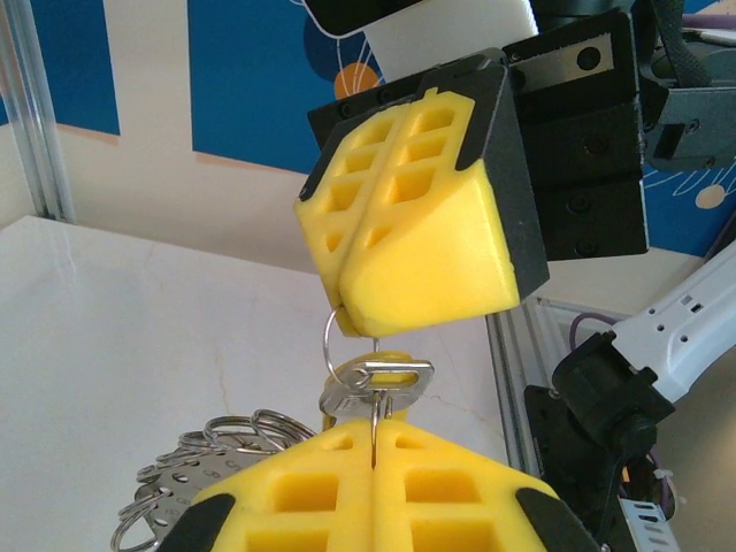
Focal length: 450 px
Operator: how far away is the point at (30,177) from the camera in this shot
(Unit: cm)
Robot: 68.1 cm
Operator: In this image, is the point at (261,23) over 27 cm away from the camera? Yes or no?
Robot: Yes
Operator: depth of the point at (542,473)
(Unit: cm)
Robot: 44.8 cm
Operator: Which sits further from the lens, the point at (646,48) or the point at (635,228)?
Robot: The point at (646,48)
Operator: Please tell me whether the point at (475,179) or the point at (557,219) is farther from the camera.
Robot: The point at (557,219)
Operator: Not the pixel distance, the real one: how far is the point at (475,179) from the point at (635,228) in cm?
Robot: 7.0 cm
